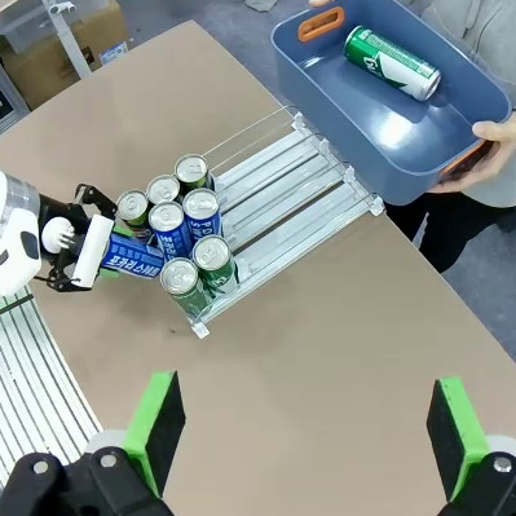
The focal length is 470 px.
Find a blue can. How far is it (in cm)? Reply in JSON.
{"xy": [131, 256], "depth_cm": 61.6}
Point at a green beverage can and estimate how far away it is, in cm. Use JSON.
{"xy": [211, 251], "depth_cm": 62.7}
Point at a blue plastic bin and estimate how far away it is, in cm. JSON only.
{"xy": [400, 141], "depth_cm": 63.2}
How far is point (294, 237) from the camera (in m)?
0.78
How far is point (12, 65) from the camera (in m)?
1.68
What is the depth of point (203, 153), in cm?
85.3
